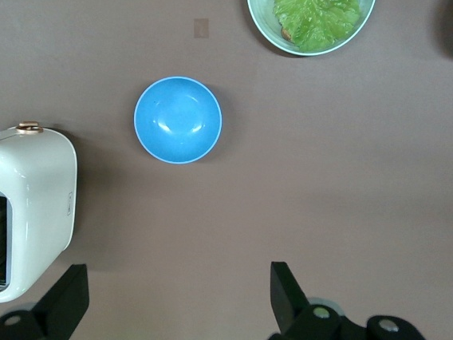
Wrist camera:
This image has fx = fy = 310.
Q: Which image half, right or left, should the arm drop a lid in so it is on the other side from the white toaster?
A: Right
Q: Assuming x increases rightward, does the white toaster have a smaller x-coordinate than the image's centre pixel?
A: Yes
